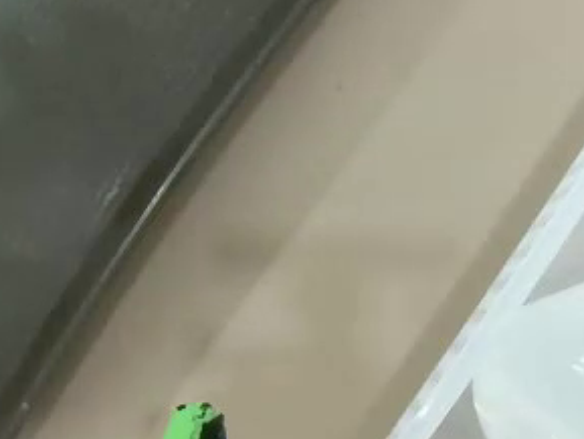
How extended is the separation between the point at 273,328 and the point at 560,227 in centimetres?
10.9

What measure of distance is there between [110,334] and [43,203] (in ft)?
0.170

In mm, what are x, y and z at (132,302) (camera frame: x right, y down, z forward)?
(-56, 28, 252)

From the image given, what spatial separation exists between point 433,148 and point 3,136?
157 millimetres

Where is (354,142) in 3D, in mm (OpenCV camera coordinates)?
(21, -27, 255)

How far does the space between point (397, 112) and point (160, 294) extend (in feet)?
0.341

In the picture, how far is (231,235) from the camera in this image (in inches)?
9.96

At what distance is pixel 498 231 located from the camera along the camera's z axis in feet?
0.818

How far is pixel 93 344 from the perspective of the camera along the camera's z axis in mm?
251

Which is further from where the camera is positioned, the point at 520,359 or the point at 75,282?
the point at 75,282

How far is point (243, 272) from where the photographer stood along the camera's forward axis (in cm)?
25.2

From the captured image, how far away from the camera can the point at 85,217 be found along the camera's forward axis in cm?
25.1

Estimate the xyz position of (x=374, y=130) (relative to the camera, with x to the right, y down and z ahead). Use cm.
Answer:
(2.9, -3.1, 25.5)

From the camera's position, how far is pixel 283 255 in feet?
0.826

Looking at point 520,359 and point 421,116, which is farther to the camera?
point 421,116

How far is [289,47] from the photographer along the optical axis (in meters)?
0.257

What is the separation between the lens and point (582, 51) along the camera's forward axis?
254 millimetres

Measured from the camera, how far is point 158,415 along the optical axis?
248 mm

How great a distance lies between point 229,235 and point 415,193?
66 mm

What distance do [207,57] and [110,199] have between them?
0.060m

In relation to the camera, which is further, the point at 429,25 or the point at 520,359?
the point at 429,25
